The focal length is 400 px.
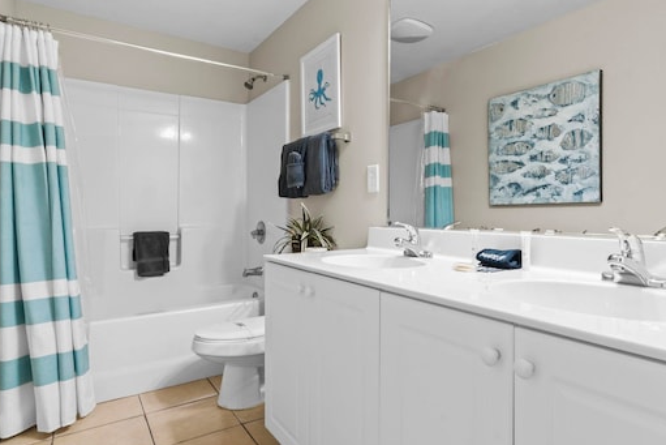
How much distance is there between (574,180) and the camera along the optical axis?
118 centimetres

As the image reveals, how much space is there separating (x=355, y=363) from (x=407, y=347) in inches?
9.2

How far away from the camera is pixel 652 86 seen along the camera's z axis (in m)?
1.01

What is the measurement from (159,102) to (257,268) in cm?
141

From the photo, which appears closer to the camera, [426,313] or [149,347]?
[426,313]

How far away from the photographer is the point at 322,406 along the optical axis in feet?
4.15

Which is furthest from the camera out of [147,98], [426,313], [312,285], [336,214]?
[147,98]

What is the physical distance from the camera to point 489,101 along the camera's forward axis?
145 centimetres

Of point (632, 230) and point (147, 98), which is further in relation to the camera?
point (147, 98)

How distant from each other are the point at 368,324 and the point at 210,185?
8.21 feet

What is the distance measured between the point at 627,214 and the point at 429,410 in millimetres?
755

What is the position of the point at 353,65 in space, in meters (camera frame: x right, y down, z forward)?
(0.11, -0.81, 2.12)

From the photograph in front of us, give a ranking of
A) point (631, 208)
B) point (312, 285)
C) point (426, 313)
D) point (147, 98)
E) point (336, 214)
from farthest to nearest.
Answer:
point (147, 98) > point (336, 214) > point (312, 285) > point (631, 208) > point (426, 313)

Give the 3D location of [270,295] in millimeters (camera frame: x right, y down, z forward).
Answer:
(-246, 294, 1619)

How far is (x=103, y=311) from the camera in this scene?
2845 mm

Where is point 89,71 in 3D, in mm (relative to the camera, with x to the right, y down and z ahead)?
(-1631, -1012, 2862)

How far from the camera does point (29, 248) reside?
74.6 inches

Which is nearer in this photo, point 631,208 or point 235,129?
point 631,208

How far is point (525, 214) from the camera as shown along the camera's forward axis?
132cm

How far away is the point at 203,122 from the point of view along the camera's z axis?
10.7ft

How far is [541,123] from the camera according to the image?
4.18ft

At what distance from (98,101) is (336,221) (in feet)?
6.21

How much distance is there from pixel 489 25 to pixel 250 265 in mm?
2475
